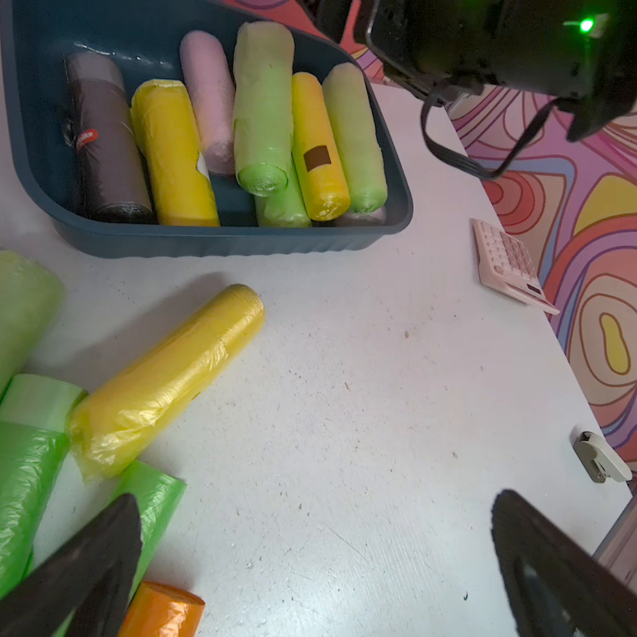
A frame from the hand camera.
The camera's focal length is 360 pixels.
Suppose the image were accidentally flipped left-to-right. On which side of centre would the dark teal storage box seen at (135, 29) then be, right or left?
right
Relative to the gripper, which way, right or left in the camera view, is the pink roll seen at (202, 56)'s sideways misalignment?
left
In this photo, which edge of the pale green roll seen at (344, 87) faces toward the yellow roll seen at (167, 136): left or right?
left
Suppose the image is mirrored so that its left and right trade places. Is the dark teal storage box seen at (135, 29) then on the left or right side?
right
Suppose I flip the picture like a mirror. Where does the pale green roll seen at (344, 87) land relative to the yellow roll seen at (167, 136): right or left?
left
